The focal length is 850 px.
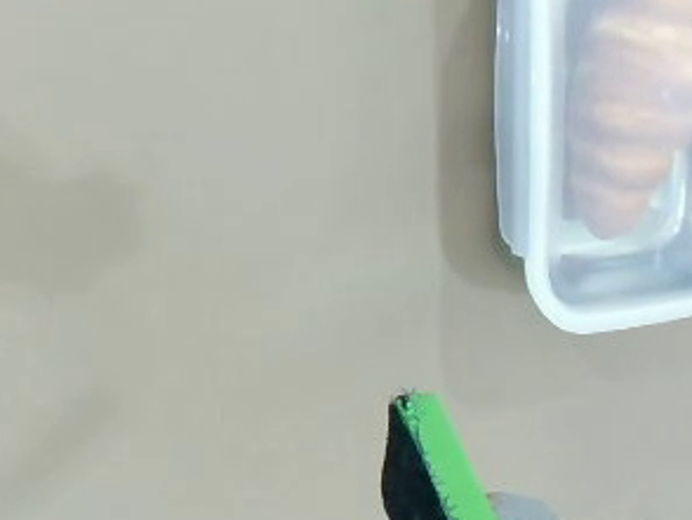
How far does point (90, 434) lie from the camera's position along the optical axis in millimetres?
369

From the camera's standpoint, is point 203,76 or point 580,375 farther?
point 580,375

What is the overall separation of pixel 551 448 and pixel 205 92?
25.3cm

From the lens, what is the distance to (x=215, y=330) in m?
0.371

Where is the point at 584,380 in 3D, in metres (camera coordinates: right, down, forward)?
(0.124, 0.062, 0.429)

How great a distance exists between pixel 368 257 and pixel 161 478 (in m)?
0.140

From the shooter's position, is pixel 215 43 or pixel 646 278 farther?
pixel 646 278

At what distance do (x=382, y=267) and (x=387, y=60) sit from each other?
9.1 cm

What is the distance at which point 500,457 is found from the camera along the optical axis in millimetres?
428

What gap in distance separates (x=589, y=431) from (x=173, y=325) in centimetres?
22.7

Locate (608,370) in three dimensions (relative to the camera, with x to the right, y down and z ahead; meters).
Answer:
(0.137, 0.058, 0.432)

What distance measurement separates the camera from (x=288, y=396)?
0.388m

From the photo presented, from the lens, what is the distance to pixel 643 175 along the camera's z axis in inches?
15.74

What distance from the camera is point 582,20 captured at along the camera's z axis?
0.368m

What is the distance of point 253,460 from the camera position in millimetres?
393

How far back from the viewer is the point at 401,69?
0.361 meters

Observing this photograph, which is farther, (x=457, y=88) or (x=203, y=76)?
(x=457, y=88)

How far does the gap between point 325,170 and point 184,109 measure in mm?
66

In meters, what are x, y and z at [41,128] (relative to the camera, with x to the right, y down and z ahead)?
(-0.123, -0.053, 0.328)

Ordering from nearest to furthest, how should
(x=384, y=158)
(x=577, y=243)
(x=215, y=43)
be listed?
1. (x=215, y=43)
2. (x=384, y=158)
3. (x=577, y=243)

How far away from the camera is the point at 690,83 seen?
0.393 m

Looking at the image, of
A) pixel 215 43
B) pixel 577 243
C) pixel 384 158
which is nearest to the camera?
pixel 215 43

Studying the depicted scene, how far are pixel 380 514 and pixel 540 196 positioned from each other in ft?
0.579
